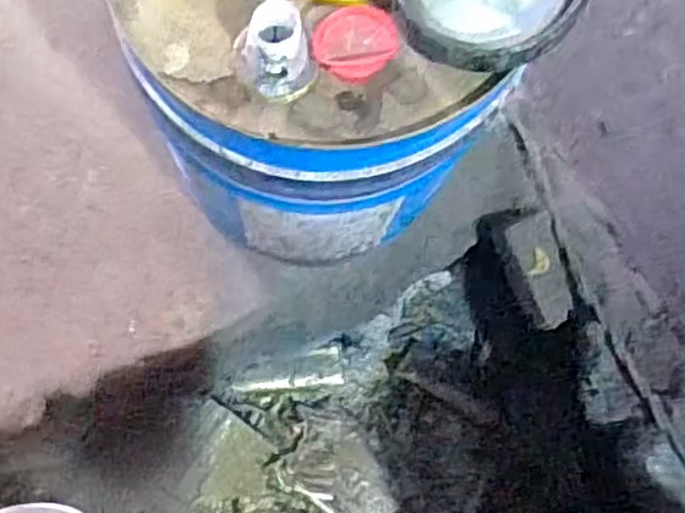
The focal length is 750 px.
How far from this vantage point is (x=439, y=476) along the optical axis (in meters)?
0.939

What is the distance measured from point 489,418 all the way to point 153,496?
43.9 cm

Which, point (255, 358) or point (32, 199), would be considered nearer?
point (32, 199)

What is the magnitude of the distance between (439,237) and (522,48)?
1.394 feet

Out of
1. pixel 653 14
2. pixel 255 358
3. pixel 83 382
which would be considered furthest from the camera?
pixel 255 358

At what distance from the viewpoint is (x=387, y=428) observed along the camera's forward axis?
3.146 ft

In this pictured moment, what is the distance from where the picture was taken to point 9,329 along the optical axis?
0.718m

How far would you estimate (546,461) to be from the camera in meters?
0.901

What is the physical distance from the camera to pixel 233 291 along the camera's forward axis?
2.418 ft

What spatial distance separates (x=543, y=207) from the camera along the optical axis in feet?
2.584

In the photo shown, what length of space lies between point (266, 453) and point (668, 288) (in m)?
0.472

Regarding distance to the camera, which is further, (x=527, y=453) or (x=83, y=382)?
(x=527, y=453)

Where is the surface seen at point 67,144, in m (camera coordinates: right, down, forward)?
(-0.286, -0.117, 0.763)

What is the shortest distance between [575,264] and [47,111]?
56.3cm

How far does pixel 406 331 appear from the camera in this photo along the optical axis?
3.311ft

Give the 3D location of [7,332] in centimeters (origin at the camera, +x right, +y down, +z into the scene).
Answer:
(-33.8, 7.6, 71.6)

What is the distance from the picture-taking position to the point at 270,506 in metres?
0.893

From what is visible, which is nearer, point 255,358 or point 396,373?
point 255,358

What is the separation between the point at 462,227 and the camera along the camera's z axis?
83.2 cm

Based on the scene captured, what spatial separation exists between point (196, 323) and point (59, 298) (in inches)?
5.63

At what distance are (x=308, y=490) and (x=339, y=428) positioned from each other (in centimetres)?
8.7

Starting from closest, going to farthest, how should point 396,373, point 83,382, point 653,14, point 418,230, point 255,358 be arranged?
point 653,14 < point 83,382 < point 418,230 < point 255,358 < point 396,373

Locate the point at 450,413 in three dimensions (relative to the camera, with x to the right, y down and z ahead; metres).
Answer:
(0.139, 0.204, 0.972)
